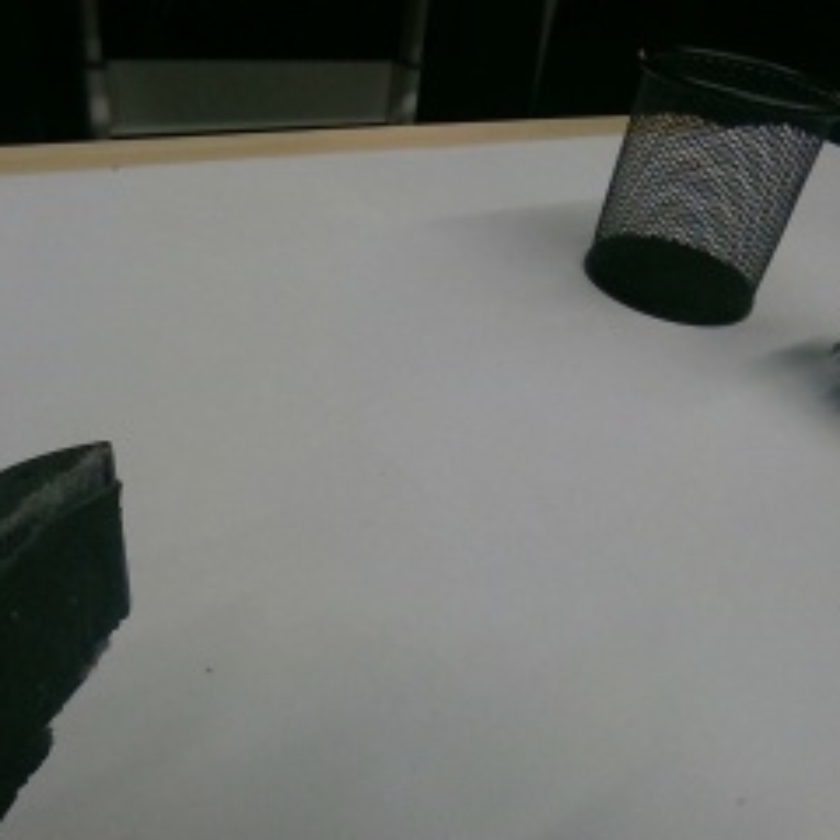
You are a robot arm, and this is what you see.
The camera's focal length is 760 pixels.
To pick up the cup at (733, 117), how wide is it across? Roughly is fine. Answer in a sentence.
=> That'd be about 3 inches.
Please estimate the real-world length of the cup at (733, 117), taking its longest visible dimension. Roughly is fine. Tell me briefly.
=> around 5 inches
